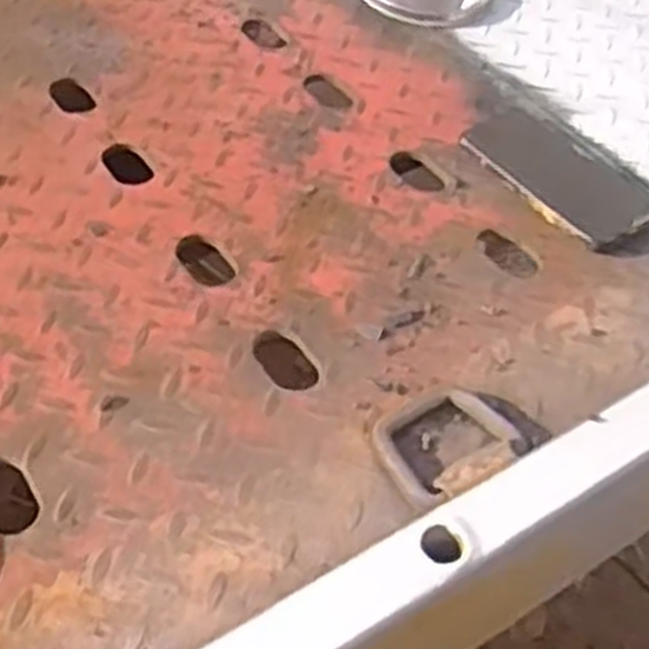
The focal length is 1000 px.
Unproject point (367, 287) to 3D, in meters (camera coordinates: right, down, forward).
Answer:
(0.031, -0.027, 0.727)

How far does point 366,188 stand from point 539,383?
219 mm

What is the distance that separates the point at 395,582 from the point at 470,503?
0.065m

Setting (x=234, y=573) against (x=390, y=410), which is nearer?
(x=234, y=573)

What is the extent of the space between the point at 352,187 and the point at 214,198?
0.111m

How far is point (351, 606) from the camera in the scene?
0.511 metres

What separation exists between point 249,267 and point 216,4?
0.369 meters

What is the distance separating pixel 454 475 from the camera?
609mm

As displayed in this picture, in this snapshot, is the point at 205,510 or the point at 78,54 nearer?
the point at 205,510

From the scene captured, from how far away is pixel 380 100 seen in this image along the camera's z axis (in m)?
0.880

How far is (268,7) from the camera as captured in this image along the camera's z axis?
0.972m

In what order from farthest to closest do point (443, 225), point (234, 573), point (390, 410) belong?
point (443, 225) > point (390, 410) > point (234, 573)

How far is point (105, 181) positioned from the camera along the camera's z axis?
2.574ft

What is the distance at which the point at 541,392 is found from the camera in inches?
26.45

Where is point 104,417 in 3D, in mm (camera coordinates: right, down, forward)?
(-140, 59, 638)

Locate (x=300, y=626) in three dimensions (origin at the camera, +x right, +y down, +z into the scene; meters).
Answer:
(-0.012, 0.145, 0.501)

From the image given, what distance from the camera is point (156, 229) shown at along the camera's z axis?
29.66 inches

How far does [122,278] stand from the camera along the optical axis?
0.718 m

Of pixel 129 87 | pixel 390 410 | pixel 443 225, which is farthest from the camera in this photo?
pixel 129 87

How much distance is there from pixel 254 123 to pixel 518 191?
22.9 centimetres

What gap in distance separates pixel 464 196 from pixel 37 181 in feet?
1.113

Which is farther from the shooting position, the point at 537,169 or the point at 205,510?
the point at 537,169

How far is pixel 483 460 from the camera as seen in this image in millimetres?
618
